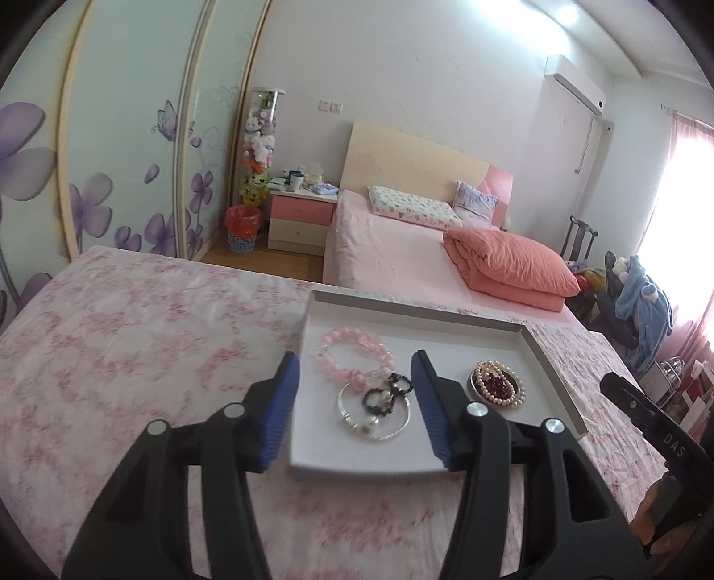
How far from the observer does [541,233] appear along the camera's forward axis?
2.387m

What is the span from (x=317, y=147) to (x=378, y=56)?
0.893 m

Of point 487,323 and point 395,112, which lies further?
point 395,112

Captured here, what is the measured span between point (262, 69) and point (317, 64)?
0.421 metres

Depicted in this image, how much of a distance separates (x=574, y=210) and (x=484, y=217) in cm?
143.6

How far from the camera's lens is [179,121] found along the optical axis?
3.068 feet

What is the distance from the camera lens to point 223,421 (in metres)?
0.065

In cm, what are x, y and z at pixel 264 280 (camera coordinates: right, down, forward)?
(-12.7, -1.5, 36.7)

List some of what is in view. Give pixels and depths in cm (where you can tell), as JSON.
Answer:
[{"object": "pink bed", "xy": [402, 250], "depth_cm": 134.4}, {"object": "pearl", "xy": [372, 420], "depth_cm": 22.2}, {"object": "grey tray", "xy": [420, 309], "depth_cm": 33.8}, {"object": "pink bead bracelet", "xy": [353, 359]}, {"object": "pink floral cloth", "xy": [134, 348], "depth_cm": 20.9}, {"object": "nightstand", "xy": [301, 217], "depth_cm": 182.0}]

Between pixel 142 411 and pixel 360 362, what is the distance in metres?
0.222

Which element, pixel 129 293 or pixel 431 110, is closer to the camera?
pixel 129 293

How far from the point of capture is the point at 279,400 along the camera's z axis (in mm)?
83

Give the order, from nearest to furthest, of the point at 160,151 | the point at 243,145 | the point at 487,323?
the point at 487,323, the point at 160,151, the point at 243,145

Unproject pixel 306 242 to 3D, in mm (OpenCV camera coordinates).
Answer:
(-355, -348, 1920)

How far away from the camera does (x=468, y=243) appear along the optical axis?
127.4 cm

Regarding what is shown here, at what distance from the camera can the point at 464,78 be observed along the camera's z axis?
5.172 feet

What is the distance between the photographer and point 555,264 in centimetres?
114.2

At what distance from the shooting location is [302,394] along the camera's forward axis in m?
0.231
